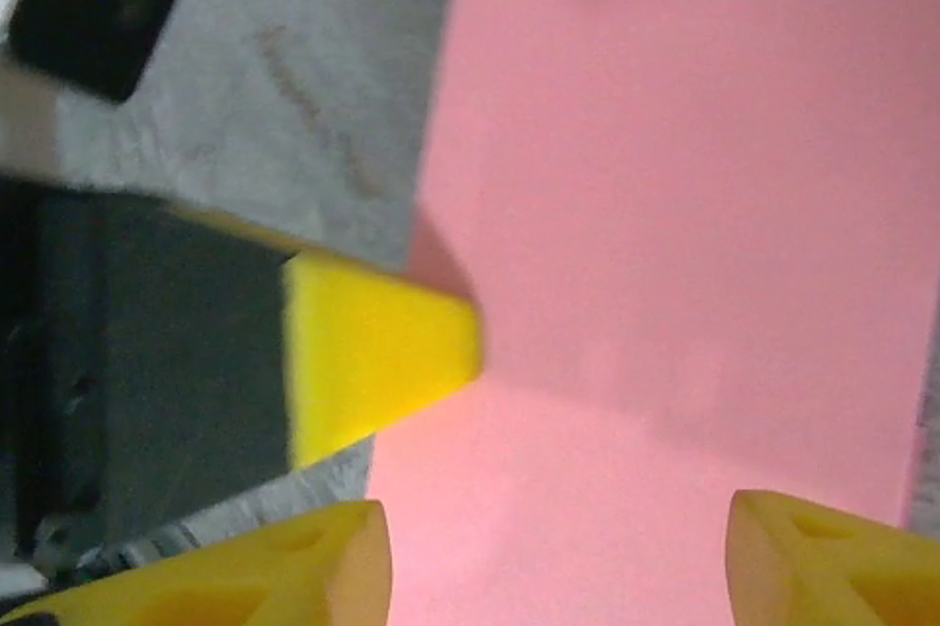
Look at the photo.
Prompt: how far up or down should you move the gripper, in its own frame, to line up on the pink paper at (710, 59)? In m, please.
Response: Up: 0.041 meters

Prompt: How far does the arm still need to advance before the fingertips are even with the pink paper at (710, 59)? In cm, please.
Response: 8.0 centimeters

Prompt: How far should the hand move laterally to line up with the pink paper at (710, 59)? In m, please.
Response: Right: 0.030 meters

